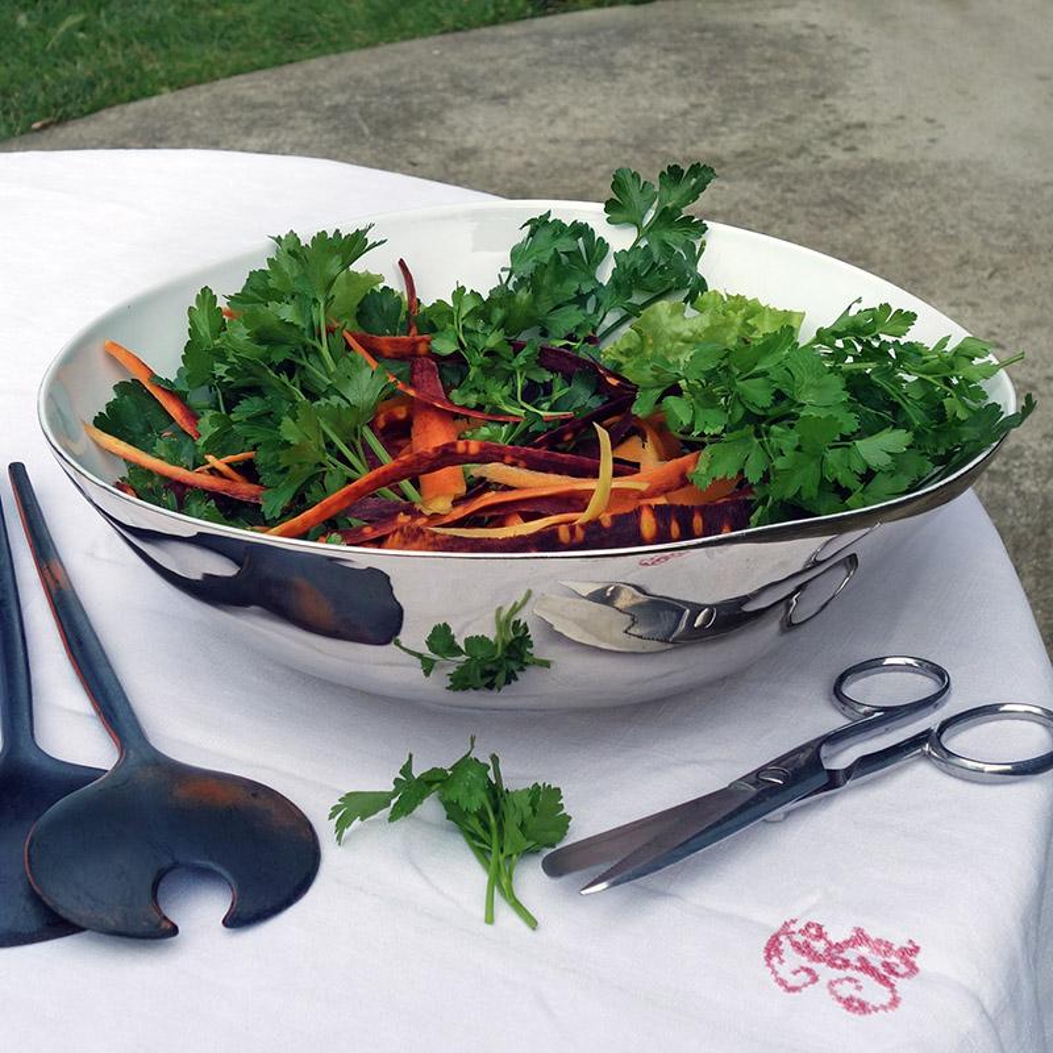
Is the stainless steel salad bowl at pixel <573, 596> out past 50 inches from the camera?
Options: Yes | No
No
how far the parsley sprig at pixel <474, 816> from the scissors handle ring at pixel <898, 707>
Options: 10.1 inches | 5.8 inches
5.8 inches
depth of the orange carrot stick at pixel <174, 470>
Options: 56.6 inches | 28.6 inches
28.6 inches
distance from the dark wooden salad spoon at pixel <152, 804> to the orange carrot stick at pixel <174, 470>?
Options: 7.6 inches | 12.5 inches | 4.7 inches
4.7 inches
